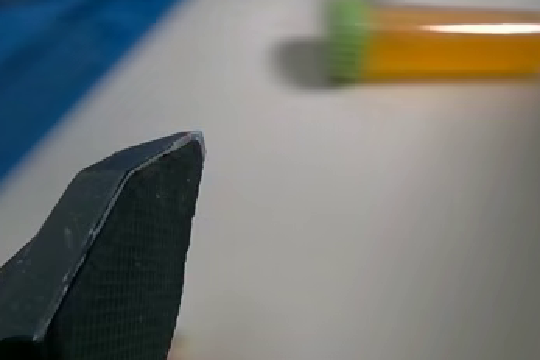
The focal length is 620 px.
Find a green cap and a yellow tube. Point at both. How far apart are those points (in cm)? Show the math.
Green cap: pixel (346, 8), depth ≈ 24.1 cm
Yellow tube: pixel (380, 42), depth ≈ 24.2 cm
Gap across the image ≈ 1.9 cm
Depth gap = 24.2 - 24.1 = 0.1 cm
Straight-line distance = sqrt(gap across the image^2 + depth gap^2) = sqrt(1.9^2 + 0.1^2) = 1.9 cm
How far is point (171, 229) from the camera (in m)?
0.086
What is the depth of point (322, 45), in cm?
26.9
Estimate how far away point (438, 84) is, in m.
0.262
